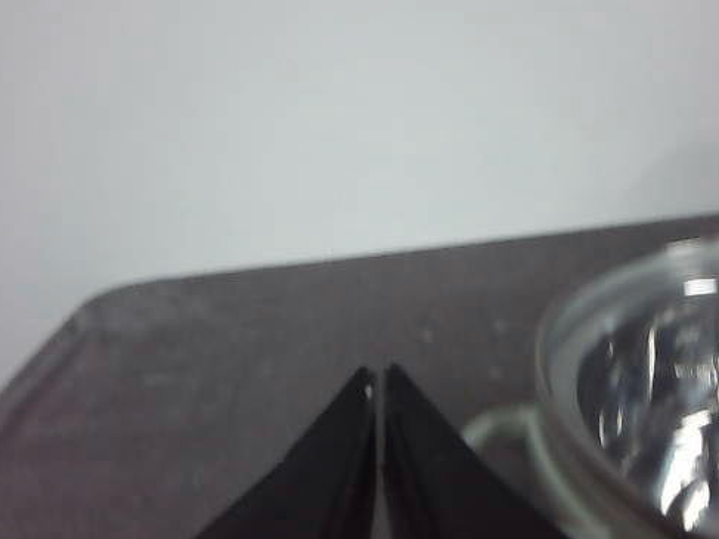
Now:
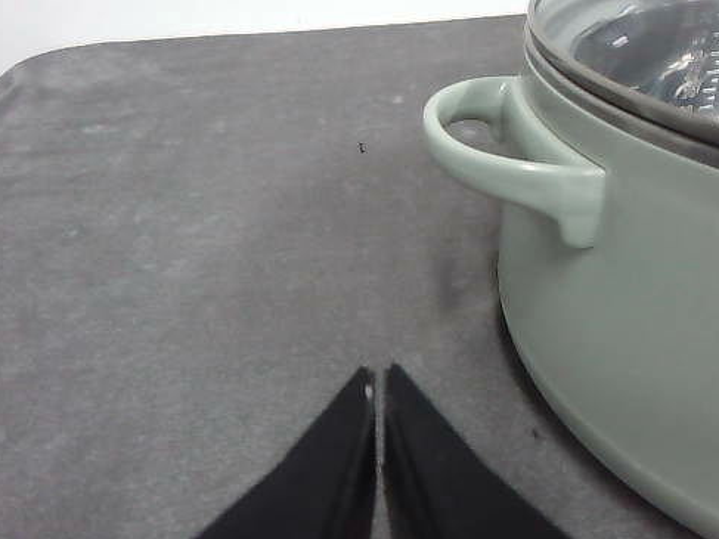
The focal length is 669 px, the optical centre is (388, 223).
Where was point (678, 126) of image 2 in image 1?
[659, 513]
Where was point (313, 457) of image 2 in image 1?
on the gripper
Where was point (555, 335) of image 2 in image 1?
out of view
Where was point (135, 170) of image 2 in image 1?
[191, 425]
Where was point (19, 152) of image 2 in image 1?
[87, 408]
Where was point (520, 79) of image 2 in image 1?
[533, 414]
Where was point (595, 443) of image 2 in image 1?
out of view
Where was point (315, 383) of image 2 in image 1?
out of view
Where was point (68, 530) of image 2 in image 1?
out of view
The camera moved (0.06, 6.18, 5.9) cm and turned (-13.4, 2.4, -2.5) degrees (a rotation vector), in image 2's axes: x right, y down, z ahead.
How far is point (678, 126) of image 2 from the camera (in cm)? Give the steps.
Match in image 1: (659, 513)
Lens distortion: small
With the camera's turn undone = (659, 513) rotated by (13.4, -2.4, 2.5) degrees = (601, 348)
Shift in y = 348 - 126 = 222 px
Pixels from centre = 348 - 223 = 125 px
Depth = (focal length · move down - pixels from centre · move ahead) / shift = (669 · 6.18 - 125 · 5.9) / 222 = (4134.42 - 737.5) / 222 = 3396.92 / 222 = 15.3 cm
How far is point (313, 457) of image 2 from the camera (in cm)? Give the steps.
Match in image 1: it moves with the camera, so can't triangulate
Depth by eye ≈ 9.2 cm
